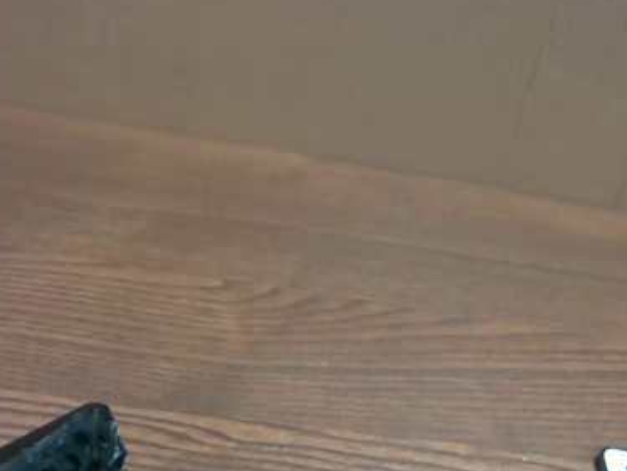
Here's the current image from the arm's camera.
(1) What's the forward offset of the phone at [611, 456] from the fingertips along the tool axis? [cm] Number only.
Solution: 15.2
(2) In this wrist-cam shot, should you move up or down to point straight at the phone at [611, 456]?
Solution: down
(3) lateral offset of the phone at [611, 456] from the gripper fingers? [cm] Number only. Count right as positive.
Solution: +12.5
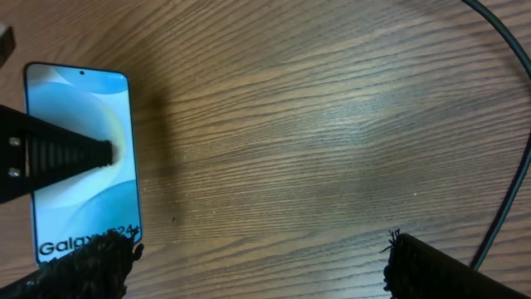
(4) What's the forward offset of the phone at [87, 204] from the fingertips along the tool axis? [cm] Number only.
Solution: 10.3
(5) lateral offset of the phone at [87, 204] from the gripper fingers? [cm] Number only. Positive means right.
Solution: -14.2
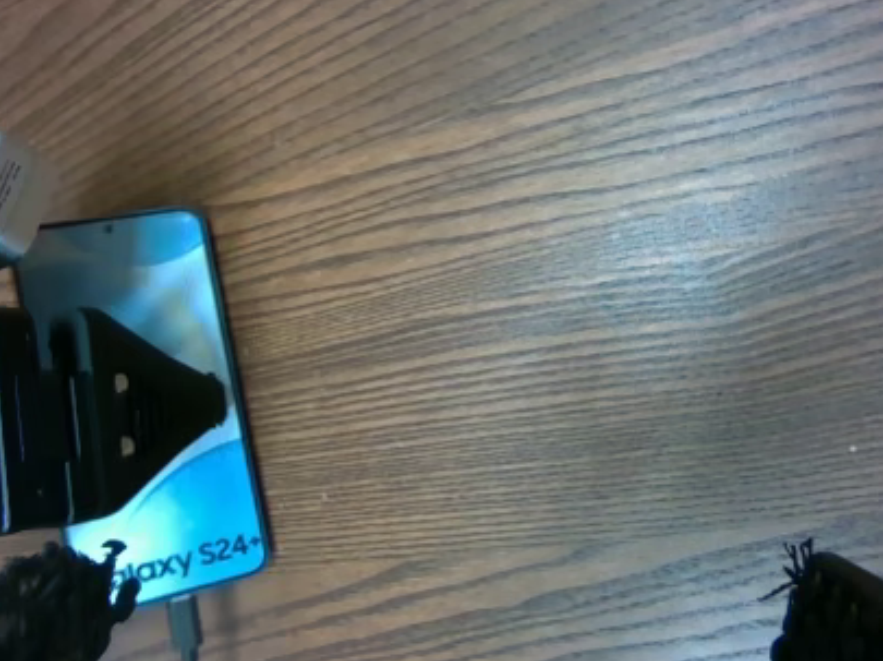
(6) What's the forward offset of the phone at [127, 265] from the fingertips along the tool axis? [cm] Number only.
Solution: 20.1
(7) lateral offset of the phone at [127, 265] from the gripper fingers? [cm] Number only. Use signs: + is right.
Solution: -13.5
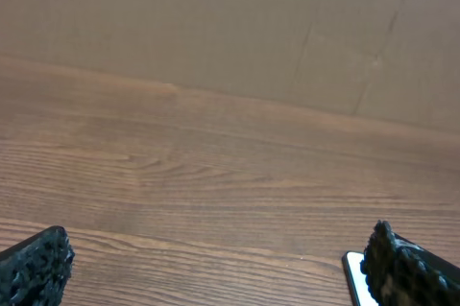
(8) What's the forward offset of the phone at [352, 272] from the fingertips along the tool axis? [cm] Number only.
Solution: 13.4
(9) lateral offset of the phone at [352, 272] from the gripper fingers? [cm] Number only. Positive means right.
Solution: +12.1
